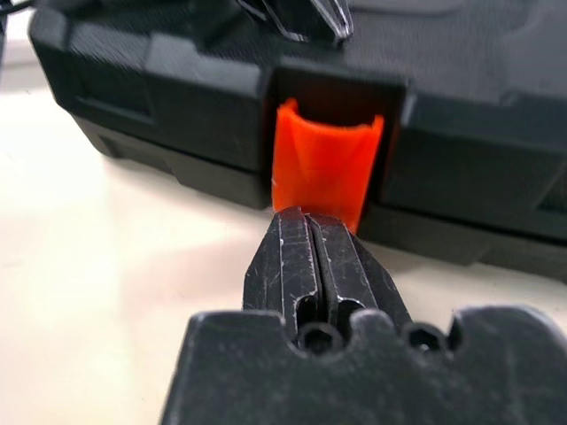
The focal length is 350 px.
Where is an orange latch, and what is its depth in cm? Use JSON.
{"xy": [323, 161], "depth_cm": 9.3}
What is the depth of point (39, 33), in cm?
10.8
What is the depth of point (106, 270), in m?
0.128
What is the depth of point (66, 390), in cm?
10.3
